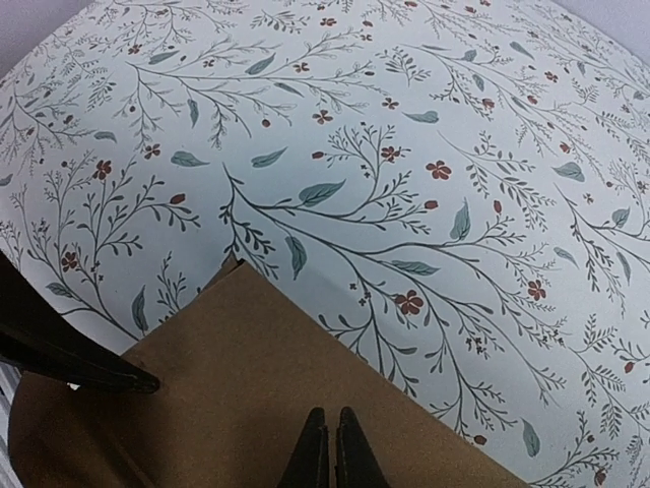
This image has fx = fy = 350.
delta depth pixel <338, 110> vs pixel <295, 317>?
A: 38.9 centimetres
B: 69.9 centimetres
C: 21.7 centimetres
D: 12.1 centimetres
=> D
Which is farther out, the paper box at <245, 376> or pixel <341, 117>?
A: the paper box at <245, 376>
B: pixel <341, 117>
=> B
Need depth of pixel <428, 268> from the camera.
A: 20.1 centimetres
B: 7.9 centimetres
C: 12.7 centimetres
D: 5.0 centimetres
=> A
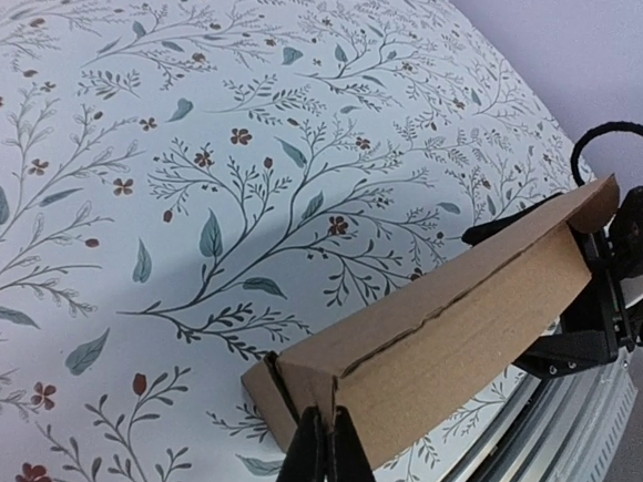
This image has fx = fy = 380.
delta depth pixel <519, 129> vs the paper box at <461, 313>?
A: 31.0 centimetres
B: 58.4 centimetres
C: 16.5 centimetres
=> A
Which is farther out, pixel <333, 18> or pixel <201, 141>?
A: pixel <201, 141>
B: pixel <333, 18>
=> B
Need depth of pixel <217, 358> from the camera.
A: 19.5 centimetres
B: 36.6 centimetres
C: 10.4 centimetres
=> A
